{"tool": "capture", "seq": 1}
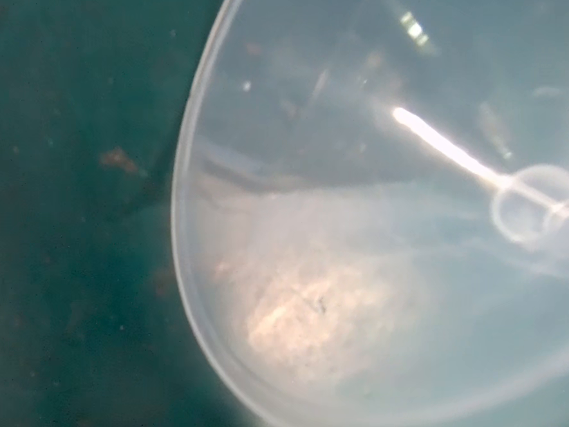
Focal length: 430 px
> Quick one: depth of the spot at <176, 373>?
0.082 m.
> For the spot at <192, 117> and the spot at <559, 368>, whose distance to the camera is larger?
The spot at <559, 368>.
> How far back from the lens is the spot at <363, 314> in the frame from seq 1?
0.092 m.
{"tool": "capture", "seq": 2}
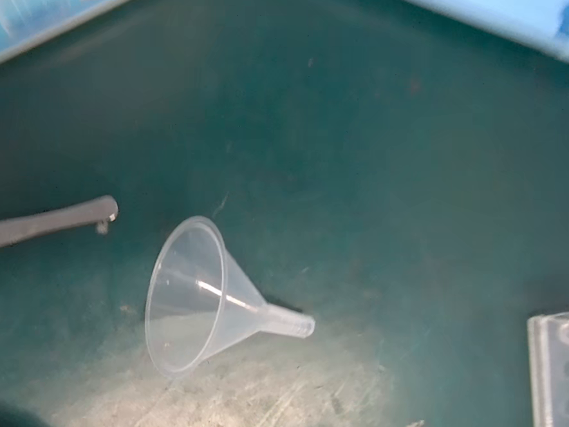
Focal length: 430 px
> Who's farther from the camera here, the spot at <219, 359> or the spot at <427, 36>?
The spot at <427, 36>.
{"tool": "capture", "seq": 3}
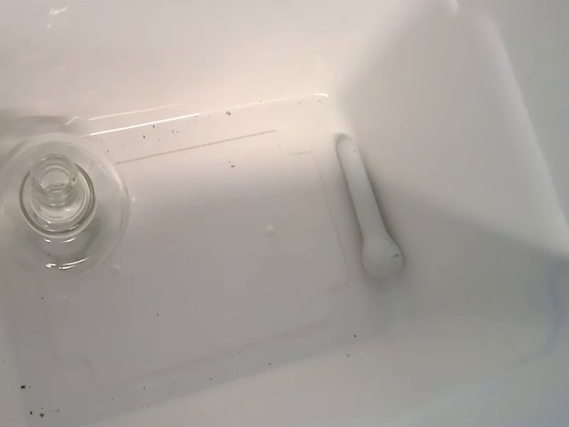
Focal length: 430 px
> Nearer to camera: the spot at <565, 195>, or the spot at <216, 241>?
The spot at <565, 195>.
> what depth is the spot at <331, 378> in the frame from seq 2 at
0.232 m.
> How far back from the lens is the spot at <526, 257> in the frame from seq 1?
0.101 m.
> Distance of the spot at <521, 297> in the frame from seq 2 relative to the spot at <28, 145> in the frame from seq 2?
0.262 m.
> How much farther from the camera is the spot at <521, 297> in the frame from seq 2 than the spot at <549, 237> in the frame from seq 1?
0.170 m.
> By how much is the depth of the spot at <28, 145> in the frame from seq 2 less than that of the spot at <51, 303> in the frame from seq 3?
0.060 m.
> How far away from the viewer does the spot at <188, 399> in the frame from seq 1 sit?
0.084 m.
